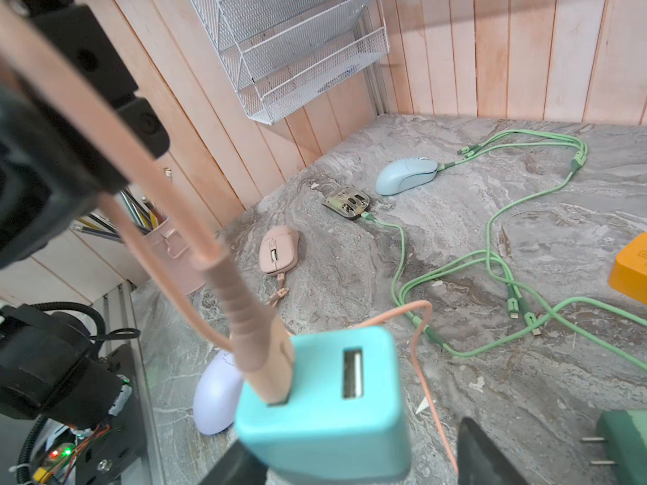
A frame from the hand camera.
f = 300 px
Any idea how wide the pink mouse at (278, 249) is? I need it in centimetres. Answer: I'd estimate 6.4 cm.
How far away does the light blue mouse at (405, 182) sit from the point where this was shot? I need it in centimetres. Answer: Somewhere near 50.2 cm.
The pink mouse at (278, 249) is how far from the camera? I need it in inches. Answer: Its depth is about 18.5 in.
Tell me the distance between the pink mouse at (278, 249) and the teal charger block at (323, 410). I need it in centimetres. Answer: ~42.2 cm
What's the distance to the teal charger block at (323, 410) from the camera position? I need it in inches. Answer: Looks like 2.7 in.
